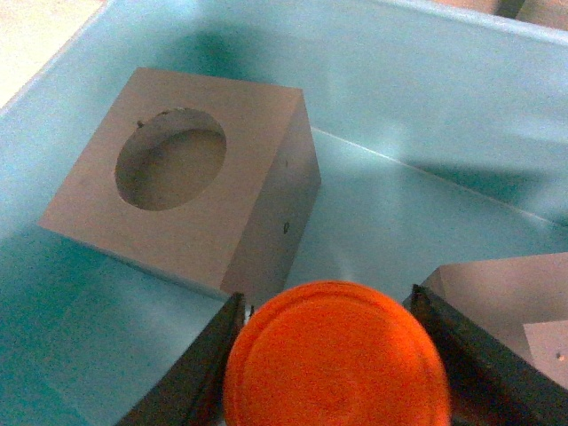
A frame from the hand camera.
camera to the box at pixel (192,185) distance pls It's 15.7 centimetres away.
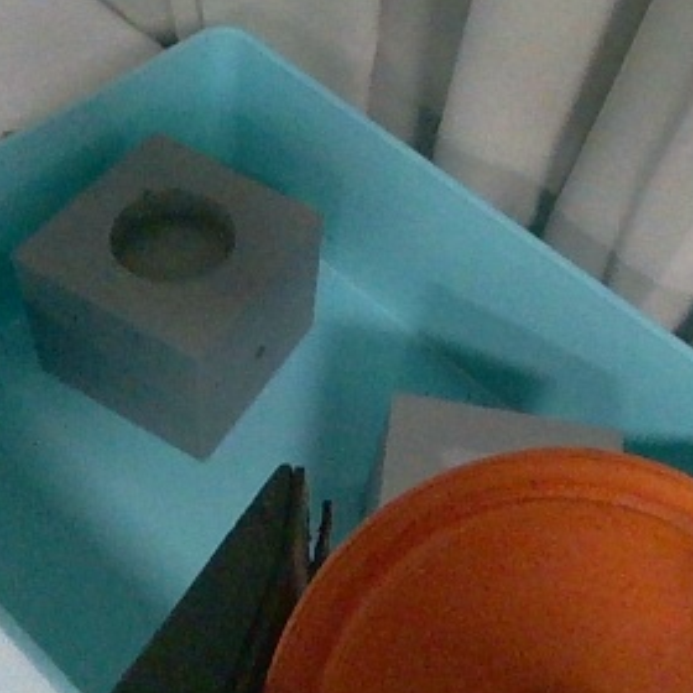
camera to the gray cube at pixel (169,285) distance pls It's 38.7 centimetres away.
